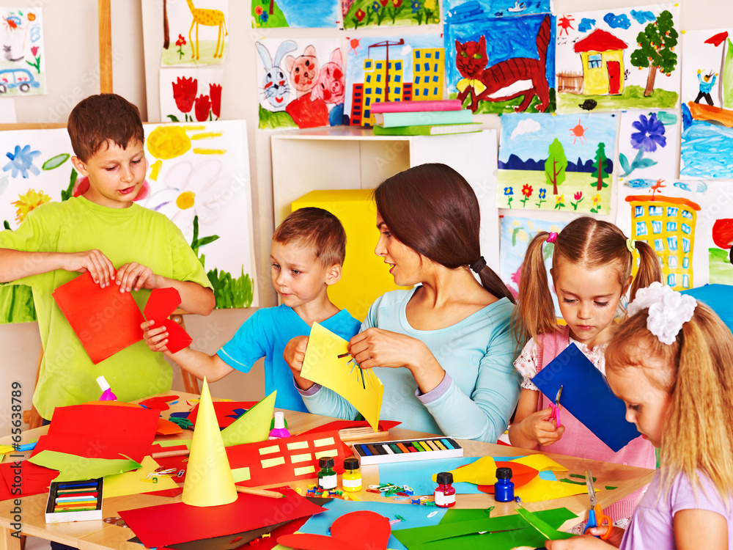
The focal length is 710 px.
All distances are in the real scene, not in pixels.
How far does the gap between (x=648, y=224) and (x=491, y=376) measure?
109cm

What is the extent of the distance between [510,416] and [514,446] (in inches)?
4.4

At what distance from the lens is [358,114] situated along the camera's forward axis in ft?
9.78

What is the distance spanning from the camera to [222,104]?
9.48ft

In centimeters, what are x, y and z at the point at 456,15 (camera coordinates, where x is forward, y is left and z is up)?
(268, -34, 98)

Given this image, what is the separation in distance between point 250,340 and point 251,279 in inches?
39.6

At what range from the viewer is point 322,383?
1373 millimetres

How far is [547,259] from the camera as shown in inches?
98.7

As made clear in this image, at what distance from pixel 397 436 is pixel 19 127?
5.78 feet

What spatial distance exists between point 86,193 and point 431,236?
1040 mm

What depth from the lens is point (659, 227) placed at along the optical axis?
7.59ft

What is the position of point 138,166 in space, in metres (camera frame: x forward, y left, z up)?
(1.89, 0.60, 0.29)

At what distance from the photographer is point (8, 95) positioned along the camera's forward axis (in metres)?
2.57

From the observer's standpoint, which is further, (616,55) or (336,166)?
(336,166)

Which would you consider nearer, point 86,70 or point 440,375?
point 440,375

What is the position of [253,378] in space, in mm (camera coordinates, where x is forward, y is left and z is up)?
(3074, 488, -444)

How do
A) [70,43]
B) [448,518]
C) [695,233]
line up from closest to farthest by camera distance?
[448,518]
[695,233]
[70,43]

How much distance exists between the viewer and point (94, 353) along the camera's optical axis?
173 centimetres

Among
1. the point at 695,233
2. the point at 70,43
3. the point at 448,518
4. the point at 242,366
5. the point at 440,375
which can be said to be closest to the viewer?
the point at 448,518

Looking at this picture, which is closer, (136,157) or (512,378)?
(512,378)

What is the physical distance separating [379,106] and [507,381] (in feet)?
4.42

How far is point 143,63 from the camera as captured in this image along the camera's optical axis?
2867 millimetres

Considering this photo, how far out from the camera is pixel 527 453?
1.35m
